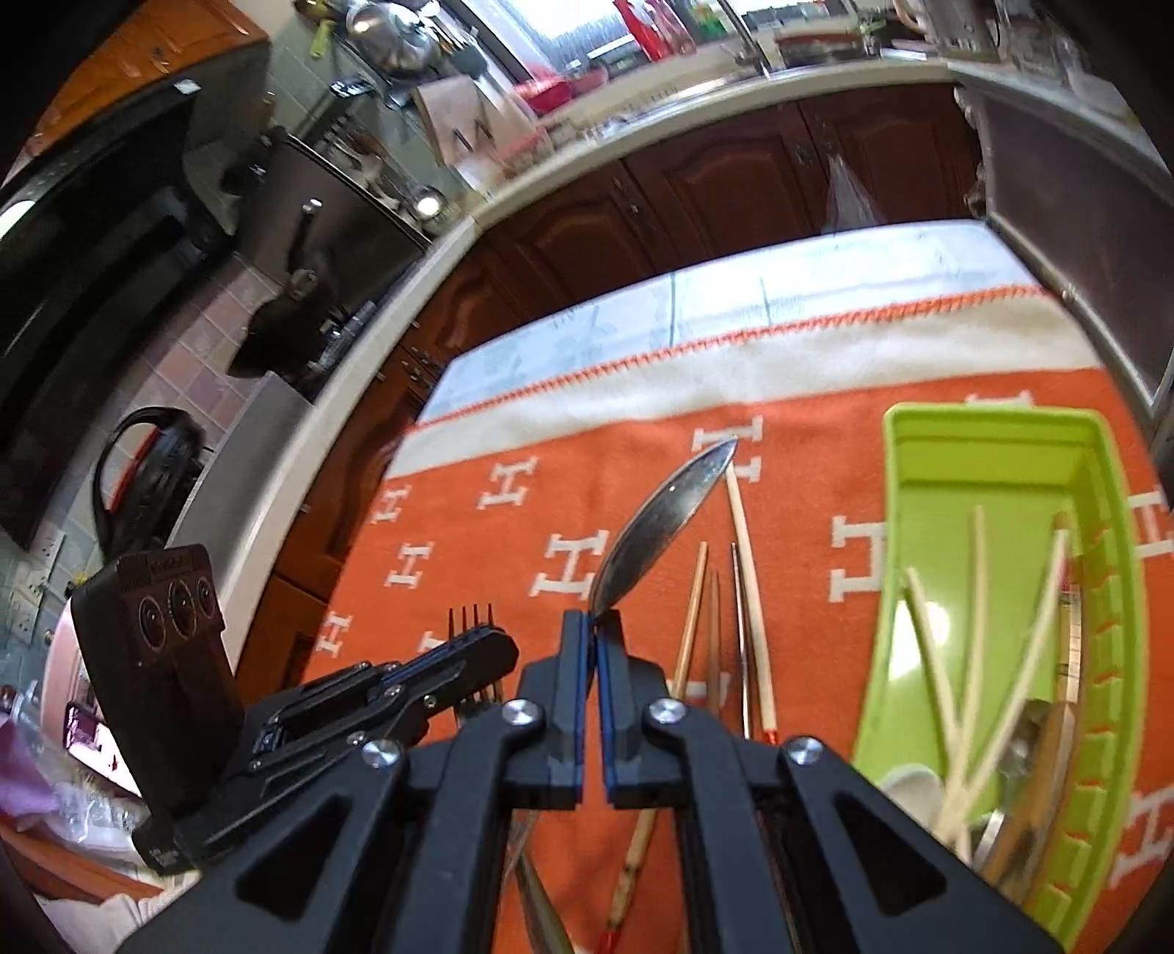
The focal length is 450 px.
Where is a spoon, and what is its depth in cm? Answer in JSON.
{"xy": [665, 514], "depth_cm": 12.5}
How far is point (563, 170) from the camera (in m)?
0.712
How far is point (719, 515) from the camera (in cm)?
23.7
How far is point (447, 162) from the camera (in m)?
0.797
